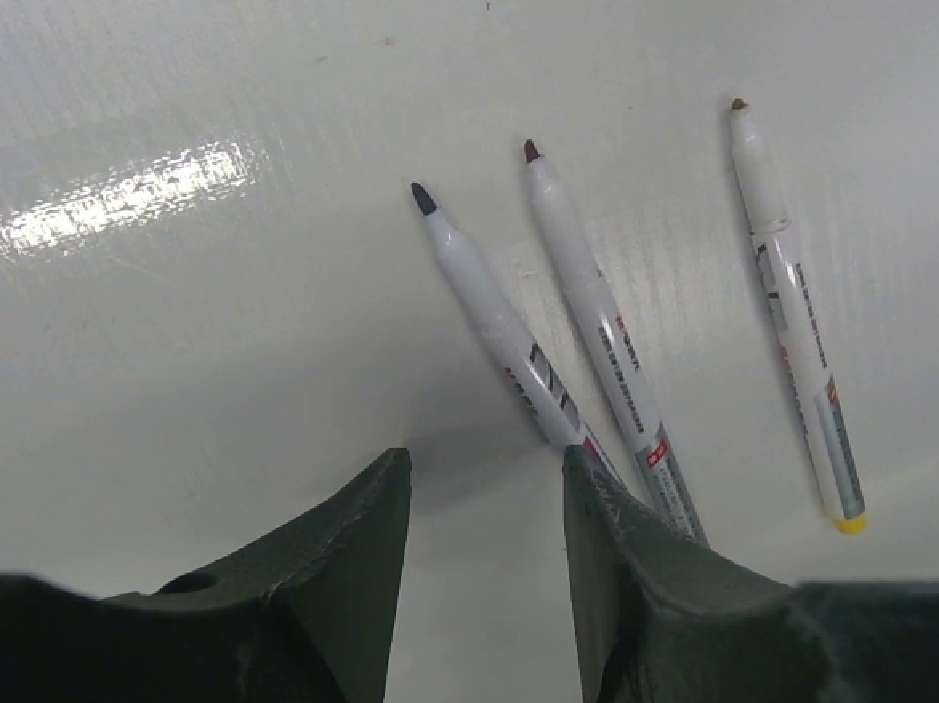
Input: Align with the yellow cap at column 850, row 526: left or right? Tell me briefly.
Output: Hmm, right.
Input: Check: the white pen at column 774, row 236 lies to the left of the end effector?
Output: nope
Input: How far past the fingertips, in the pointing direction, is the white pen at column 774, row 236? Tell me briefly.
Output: Approximately 4.0 cm.
